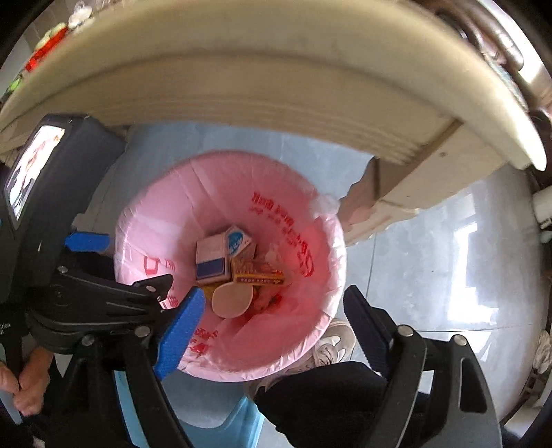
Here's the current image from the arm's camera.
### I'm trying to tell which is farther from the camera, pixel (386, 330) or pixel (339, 211).
Options: pixel (339, 211) | pixel (386, 330)
pixel (339, 211)

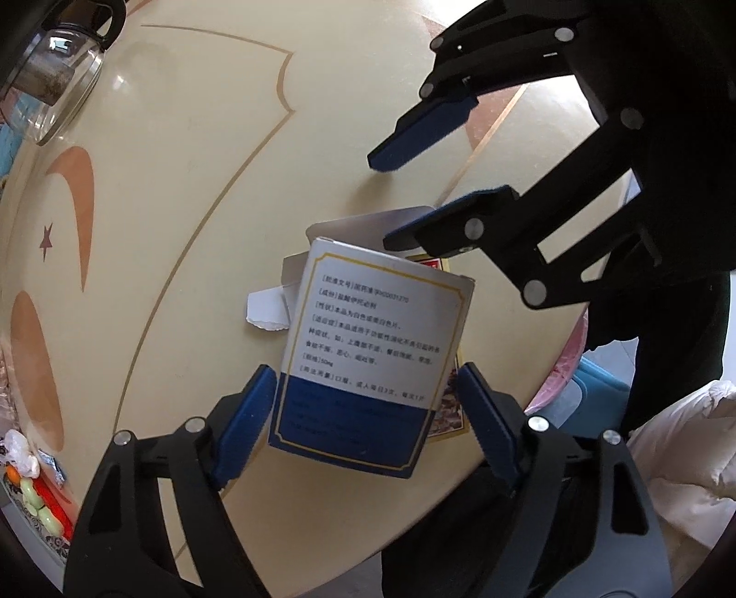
### I'm trying to tell which is farther from the camera, pixel (568, 157) or pixel (441, 176).
Options: pixel (441, 176) | pixel (568, 157)
pixel (441, 176)

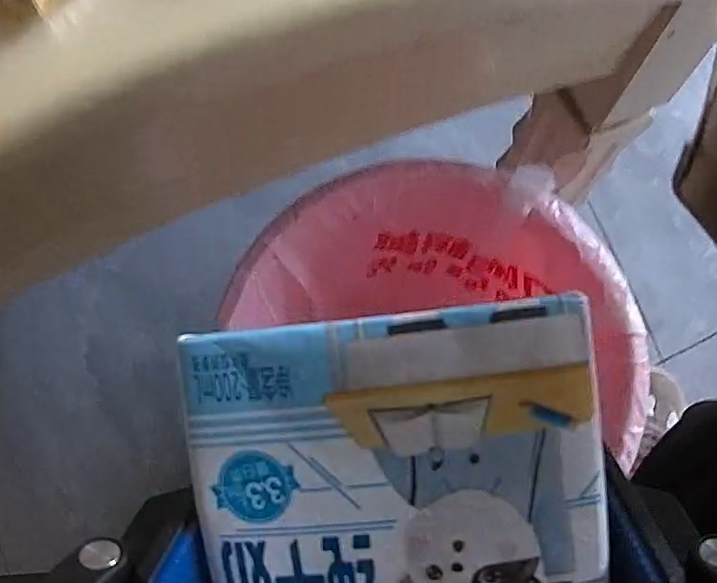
### I'm trying to tell which is farther from the camera, pixel (561, 187) or pixel (114, 337).
Options: pixel (561, 187) | pixel (114, 337)
pixel (114, 337)

